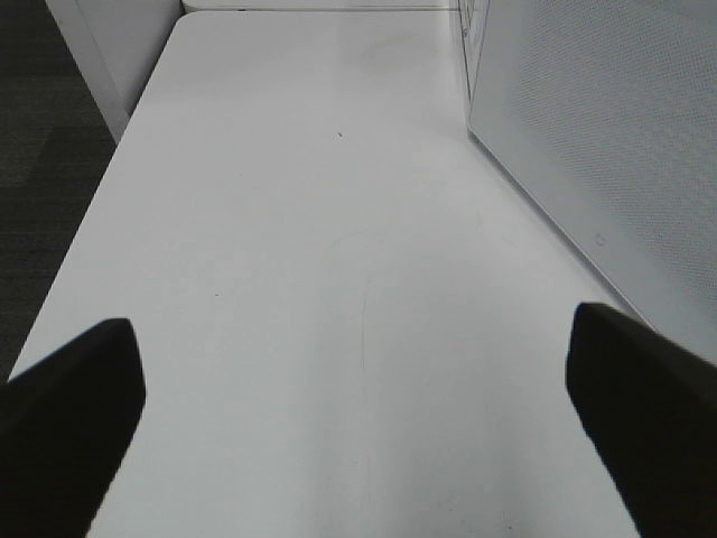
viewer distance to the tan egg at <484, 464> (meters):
Not in view.
point <151, 318> depth (from camera) (meters):
0.422
foreground pick, point <429, 124> vs point <314, 243>:
point <314, 243>
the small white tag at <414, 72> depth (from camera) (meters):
No small white tag visible.
